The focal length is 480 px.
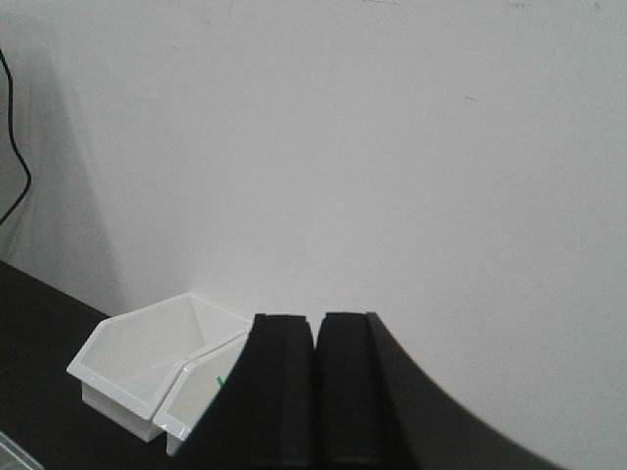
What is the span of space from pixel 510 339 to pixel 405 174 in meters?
0.26

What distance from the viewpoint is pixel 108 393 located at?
25.58 inches

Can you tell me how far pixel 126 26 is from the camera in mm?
882

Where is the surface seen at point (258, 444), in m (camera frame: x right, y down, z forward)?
(-0.009, 0.034, 0.075)

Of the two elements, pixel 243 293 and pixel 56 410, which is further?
pixel 243 293

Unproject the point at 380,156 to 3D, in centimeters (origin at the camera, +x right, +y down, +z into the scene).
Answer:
(9.3, -9.6, 69.7)

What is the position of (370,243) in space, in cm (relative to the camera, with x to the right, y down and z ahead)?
(8.1, 3.1, 71.6)

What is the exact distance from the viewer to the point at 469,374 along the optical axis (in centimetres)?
67.0

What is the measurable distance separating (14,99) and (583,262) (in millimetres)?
1115

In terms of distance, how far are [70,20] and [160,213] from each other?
1.405 ft

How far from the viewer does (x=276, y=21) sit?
0.75 metres

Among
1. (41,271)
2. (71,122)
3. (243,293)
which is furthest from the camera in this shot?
(41,271)

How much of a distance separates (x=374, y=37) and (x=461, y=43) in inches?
4.79

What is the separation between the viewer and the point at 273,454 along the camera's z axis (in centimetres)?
7.1

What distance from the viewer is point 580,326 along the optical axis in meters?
0.60

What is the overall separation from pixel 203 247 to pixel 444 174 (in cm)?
43.4

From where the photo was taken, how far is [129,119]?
2.956ft

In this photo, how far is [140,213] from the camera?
91.2cm

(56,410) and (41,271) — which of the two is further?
(41,271)

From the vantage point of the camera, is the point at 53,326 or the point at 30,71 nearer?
the point at 53,326

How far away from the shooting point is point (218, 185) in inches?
32.53

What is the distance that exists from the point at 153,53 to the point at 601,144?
2.359 ft

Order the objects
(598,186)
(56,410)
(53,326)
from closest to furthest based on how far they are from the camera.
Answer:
(598,186) < (56,410) < (53,326)
